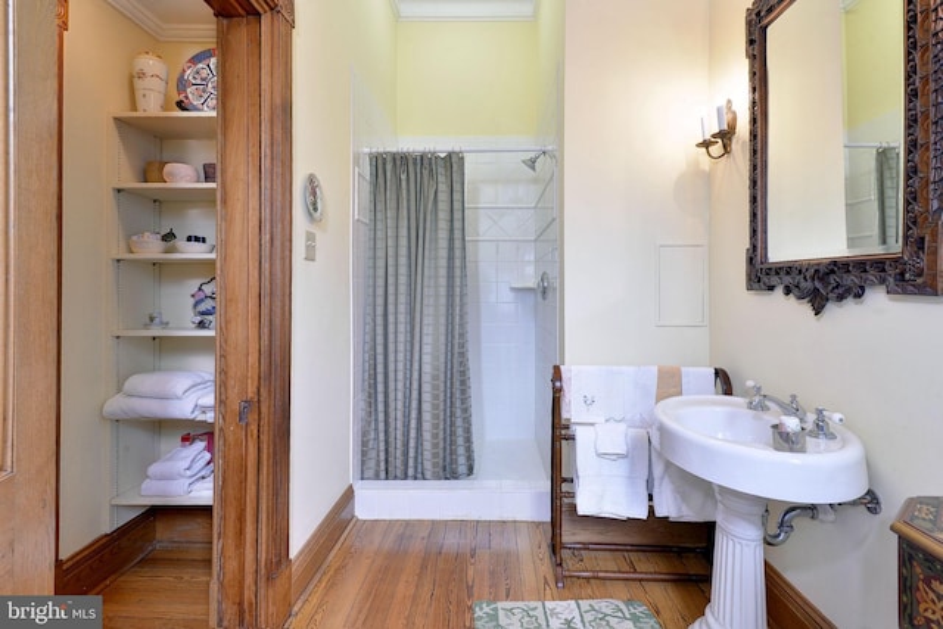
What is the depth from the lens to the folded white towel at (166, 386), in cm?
174.2
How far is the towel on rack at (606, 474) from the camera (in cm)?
172.2
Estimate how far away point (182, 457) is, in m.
1.840
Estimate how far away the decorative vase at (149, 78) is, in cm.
179.5
